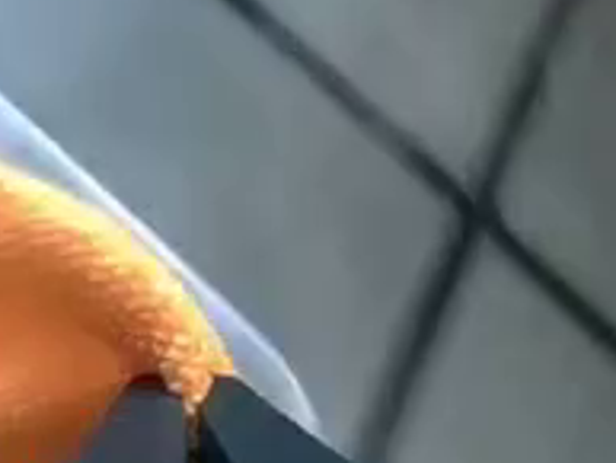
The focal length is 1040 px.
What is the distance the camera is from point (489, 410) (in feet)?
6.221

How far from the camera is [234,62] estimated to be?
6.127 feet

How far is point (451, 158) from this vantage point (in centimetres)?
213.0

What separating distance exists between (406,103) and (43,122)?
2.709 feet

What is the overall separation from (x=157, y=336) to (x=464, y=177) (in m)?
2.048

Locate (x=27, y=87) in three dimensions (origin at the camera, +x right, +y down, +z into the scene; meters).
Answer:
(-0.433, -0.222, 1.554)

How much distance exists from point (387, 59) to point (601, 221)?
23.37 inches

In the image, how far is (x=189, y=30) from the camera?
1835mm

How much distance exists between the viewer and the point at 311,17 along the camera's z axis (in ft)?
6.736

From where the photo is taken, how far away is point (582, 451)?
2010 mm

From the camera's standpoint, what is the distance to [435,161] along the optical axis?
2101mm

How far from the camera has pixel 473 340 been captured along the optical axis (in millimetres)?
1948

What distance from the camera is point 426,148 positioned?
2.096 m

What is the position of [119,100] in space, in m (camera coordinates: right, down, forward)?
(-0.308, -0.213, 1.662)

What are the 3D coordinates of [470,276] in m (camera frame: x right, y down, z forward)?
(0.286, 0.083, 2.014)
